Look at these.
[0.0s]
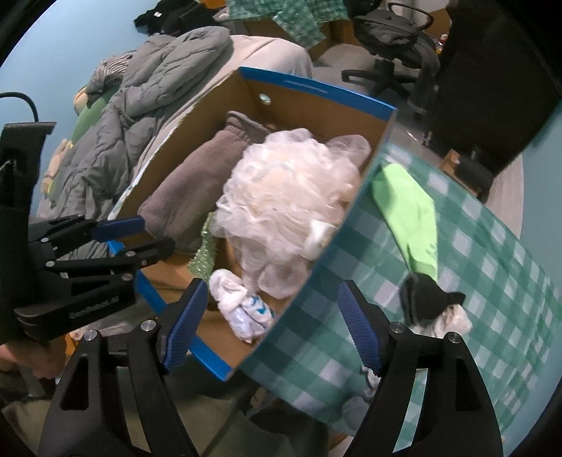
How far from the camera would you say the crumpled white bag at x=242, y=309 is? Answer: 22.7 centimeters
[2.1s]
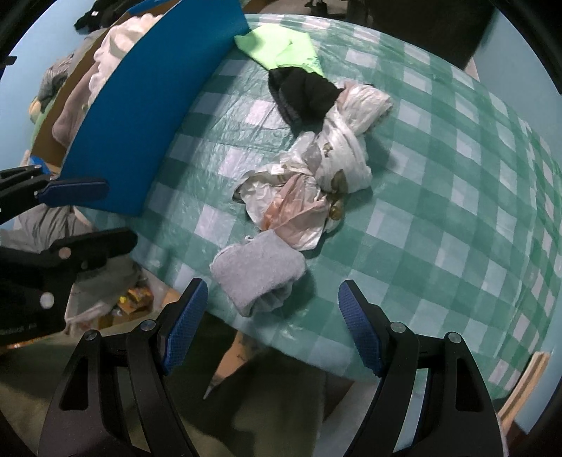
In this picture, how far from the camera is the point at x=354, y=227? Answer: 16.5 centimeters
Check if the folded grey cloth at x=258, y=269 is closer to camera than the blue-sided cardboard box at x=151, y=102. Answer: yes
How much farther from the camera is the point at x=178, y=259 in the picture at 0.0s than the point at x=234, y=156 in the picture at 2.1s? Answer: 11.8 centimeters
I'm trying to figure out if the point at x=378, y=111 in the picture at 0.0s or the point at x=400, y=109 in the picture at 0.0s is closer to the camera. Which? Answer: the point at x=378, y=111 in the picture at 0.0s
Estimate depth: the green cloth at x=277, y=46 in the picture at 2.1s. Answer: 19.3 centimeters
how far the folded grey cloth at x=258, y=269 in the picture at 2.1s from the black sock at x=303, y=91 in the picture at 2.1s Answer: 14.0 centimeters
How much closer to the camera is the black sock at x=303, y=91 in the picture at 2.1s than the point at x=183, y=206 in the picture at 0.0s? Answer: 10.8 centimeters
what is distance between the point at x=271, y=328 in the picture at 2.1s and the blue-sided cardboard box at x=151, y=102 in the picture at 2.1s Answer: 23.5 centimeters
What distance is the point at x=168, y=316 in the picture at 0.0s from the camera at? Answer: 7.8 centimeters
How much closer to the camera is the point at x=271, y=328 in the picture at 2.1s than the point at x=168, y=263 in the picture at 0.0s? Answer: 14.2 centimeters
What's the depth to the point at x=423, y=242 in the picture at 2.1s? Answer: 15.1 centimeters
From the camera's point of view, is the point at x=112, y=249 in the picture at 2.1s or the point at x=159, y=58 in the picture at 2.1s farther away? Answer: the point at x=159, y=58 in the picture at 2.1s
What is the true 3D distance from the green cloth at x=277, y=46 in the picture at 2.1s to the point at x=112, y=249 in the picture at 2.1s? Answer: 26.8 centimeters
